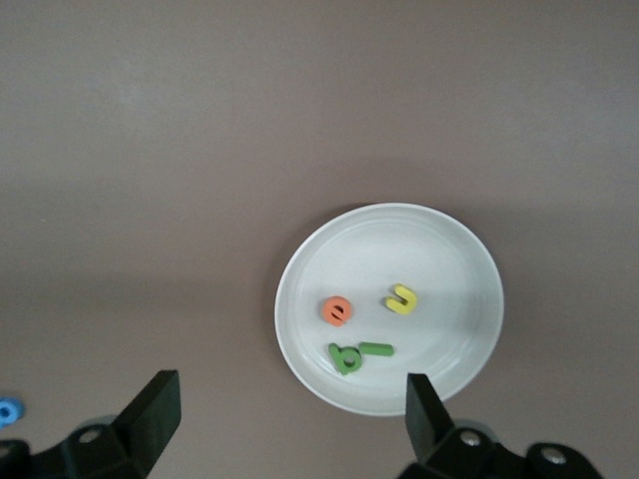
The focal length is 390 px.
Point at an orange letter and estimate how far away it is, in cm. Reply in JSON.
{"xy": [337, 311], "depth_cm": 34.8}
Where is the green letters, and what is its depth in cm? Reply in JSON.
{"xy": [355, 356], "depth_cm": 35.9}
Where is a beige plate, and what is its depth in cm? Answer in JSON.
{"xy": [458, 298], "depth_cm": 34.7}
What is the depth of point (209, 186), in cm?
33.3
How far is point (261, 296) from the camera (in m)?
0.357
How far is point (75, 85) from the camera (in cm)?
31.5
